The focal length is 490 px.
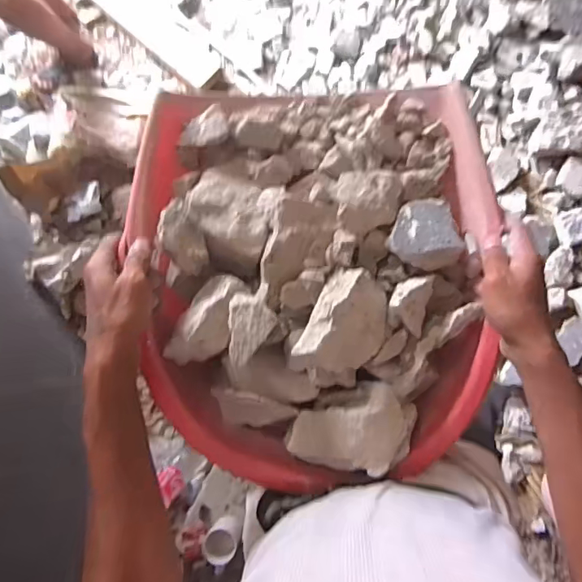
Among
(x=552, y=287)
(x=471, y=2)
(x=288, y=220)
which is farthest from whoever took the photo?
(x=471, y=2)

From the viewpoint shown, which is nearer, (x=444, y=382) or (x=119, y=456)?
(x=119, y=456)

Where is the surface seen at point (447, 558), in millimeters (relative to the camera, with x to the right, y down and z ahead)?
(106, 179, 338)

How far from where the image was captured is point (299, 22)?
164.8 cm

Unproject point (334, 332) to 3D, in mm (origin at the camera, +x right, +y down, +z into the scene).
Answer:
(42, 38, 463)

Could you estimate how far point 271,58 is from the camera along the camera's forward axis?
1656 mm

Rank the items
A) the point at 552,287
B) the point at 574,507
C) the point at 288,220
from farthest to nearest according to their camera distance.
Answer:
the point at 552,287, the point at 288,220, the point at 574,507

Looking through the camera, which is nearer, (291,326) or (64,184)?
(291,326)

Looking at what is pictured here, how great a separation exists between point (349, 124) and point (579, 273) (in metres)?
1.14

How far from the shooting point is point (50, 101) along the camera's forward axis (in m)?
1.71

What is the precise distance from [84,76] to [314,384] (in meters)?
1.60

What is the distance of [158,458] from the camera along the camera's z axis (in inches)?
53.20

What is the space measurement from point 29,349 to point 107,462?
33.17 inches

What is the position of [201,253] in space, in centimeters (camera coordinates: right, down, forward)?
(-9.2, -4.1, 51.6)

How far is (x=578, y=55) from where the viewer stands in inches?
56.48

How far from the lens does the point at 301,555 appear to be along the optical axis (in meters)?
0.37

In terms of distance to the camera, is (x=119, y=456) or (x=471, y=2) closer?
(x=119, y=456)

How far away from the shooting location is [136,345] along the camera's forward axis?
18.07 inches

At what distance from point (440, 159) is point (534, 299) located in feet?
0.63

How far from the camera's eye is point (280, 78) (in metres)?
1.65

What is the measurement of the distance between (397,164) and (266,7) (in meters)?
1.43

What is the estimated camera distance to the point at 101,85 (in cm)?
167.9

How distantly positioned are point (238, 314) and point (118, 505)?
18.5cm
